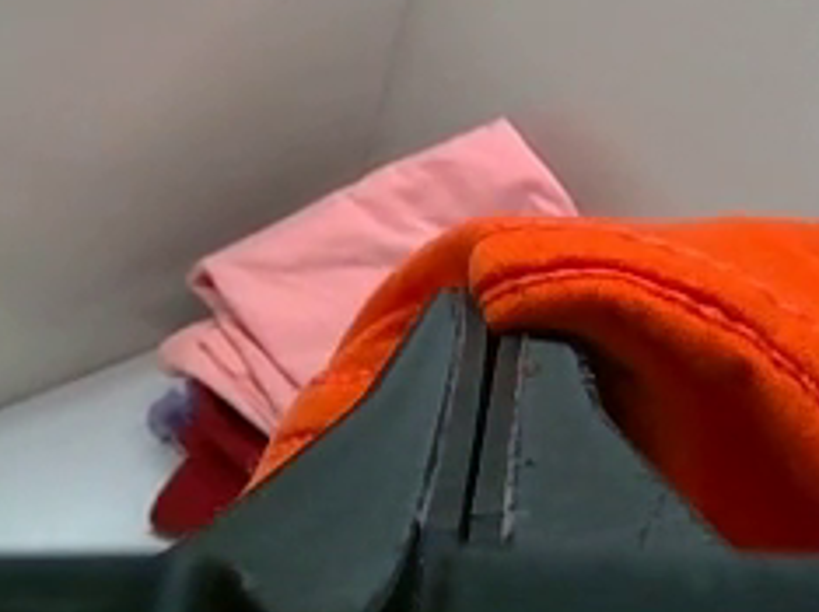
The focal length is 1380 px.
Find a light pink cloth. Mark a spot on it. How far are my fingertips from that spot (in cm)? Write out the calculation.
Where the fingertips would meet: pixel (501, 329), depth ~ 14.9 cm
Light pink cloth: pixel (285, 292), depth ~ 80.5 cm
Forward = object depth - fingertip depth = 80.5 - 14.9 = 65.6 cm
Right of the fingertips ~ -15.0 cm
Down from the fingertips ~ 5.2 cm
Straight-line distance = sqrt(forward**2 + right**2 + down**2) = sqrt(65.6**2 + (-15.0)**2 + 5.2**2) = 67.5 cm
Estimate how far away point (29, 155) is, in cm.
73.8
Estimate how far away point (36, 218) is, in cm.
76.6
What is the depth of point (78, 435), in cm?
81.9
